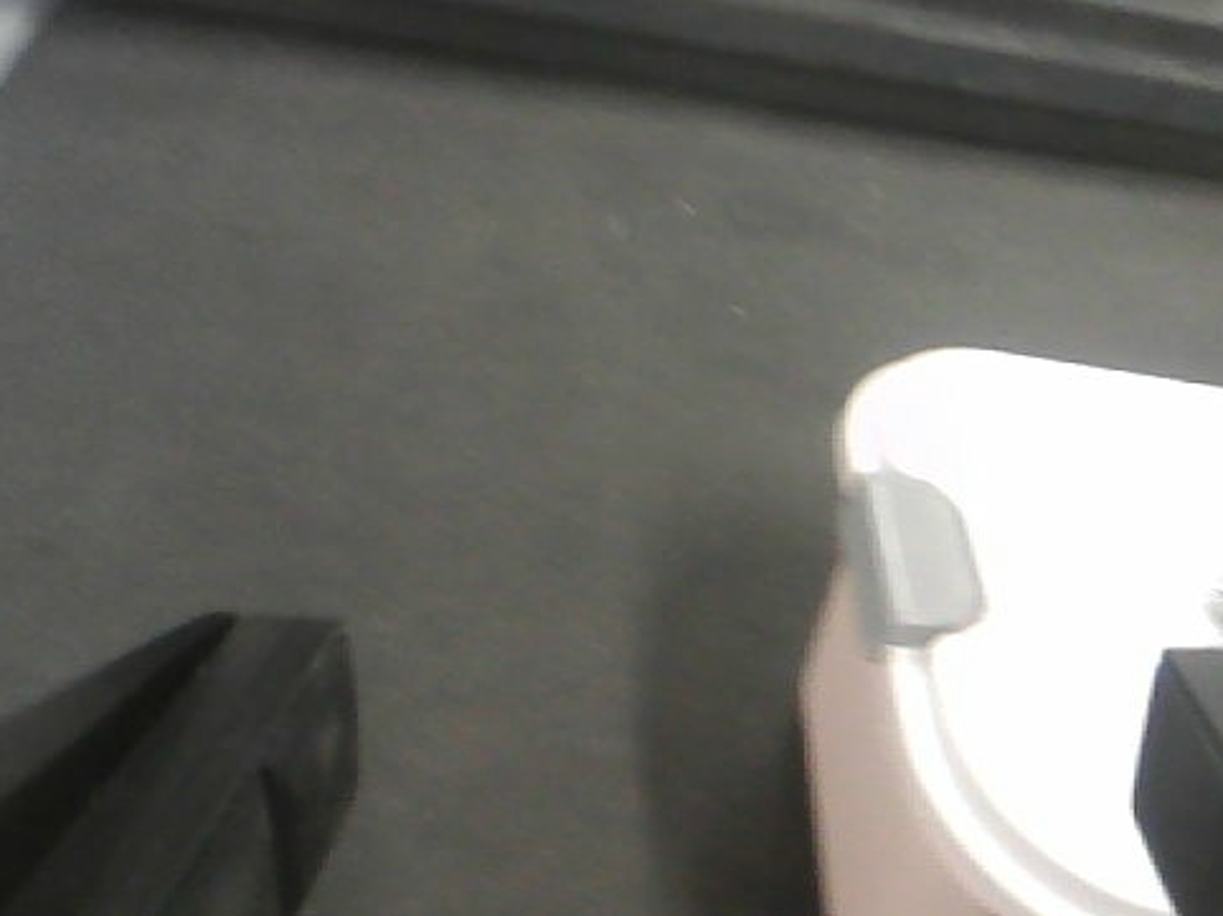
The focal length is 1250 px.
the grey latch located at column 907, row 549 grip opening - 3.6 centimeters
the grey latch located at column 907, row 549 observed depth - 35.7 centimeters
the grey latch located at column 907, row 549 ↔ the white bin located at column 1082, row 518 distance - 7.3 centimeters
